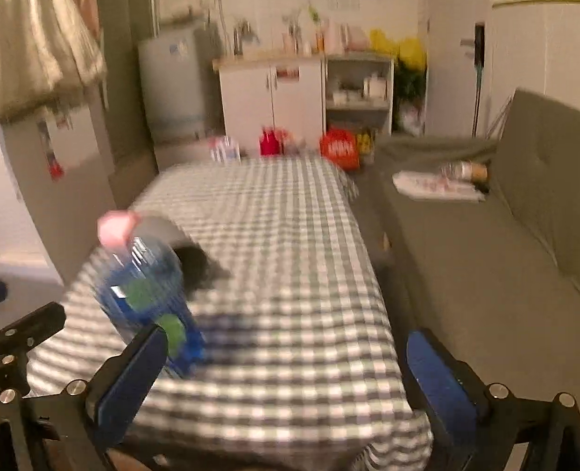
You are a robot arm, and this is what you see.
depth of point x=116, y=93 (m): 1.44
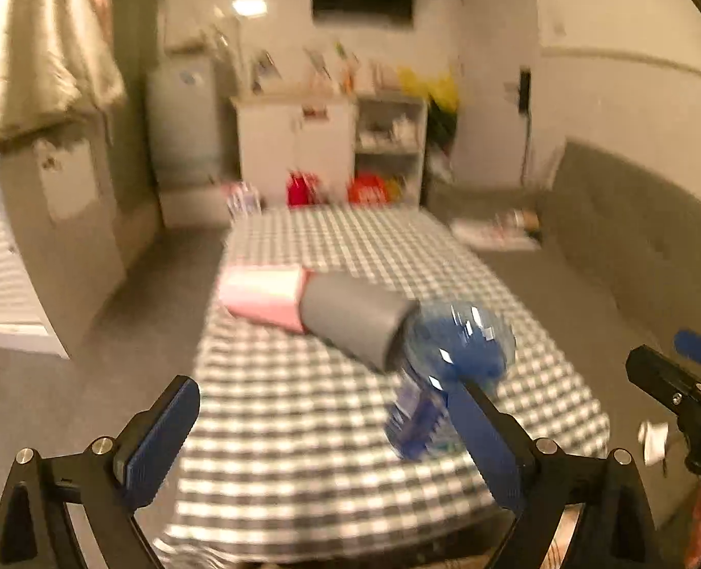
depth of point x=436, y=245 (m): 0.51
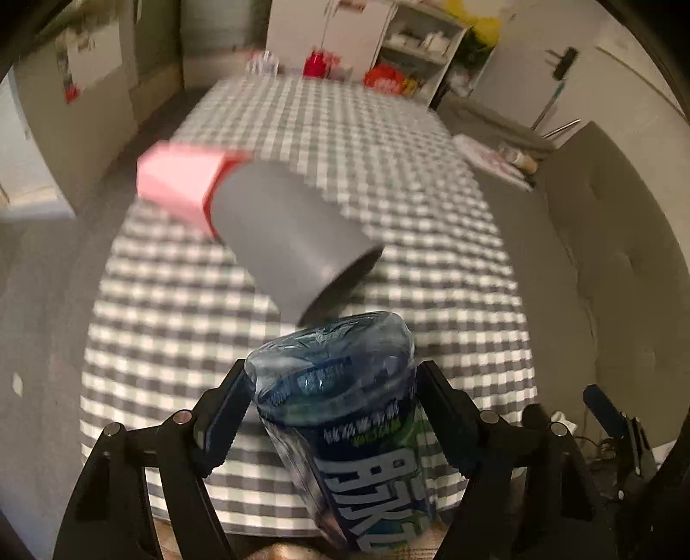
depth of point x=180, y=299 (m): 0.17
